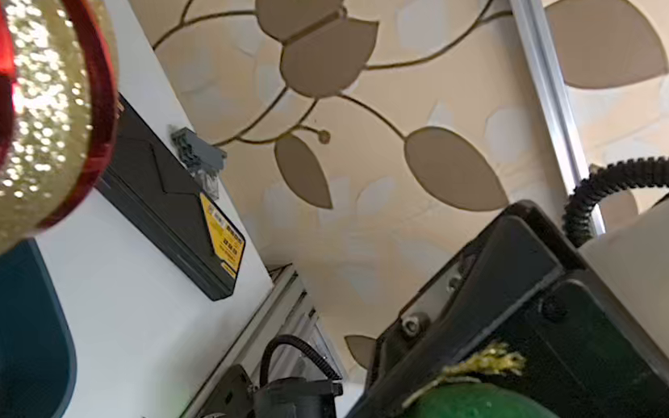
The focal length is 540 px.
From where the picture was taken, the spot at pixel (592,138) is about 628mm away.
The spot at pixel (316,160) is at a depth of 736mm.
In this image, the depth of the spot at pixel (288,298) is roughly 755mm.
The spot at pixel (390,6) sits 647mm from the camera.
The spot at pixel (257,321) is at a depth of 668mm.
